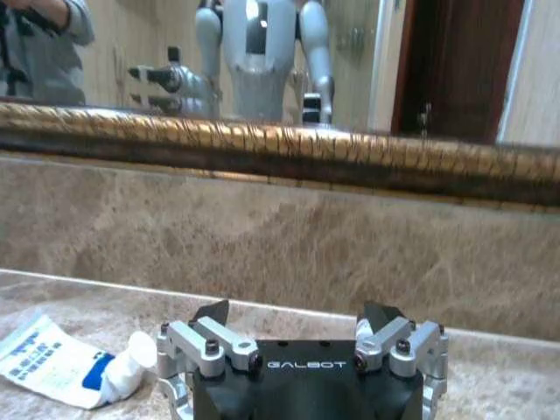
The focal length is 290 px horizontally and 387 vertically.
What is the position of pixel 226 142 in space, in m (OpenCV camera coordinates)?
(-0.065, -0.064, 0.329)

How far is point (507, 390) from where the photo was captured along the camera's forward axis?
29.3 cm

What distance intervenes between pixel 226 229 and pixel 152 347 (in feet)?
0.446

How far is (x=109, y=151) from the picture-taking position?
1.162 feet

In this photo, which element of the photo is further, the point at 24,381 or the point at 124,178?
the point at 124,178

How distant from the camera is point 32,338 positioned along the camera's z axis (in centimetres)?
27.9

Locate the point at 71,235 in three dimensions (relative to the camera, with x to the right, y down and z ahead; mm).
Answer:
(-287, 20, 385)

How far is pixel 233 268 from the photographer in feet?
1.224

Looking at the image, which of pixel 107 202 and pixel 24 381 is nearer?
pixel 24 381

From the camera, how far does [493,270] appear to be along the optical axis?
0.345 metres

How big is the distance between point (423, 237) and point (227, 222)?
24.0 centimetres

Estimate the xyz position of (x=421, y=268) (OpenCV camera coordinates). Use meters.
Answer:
(0.172, 0.048, 0.352)

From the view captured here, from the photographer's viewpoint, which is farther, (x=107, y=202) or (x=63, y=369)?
(x=107, y=202)

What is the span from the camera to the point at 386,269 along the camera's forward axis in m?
0.356

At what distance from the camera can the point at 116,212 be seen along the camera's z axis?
0.372 metres

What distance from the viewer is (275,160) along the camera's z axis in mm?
335

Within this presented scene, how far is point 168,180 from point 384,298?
0.296 metres

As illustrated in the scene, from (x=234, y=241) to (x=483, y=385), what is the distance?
30.1cm

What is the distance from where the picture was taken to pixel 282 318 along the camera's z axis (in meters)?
0.362

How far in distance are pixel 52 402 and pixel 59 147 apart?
233 mm

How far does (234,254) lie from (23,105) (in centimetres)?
28.8
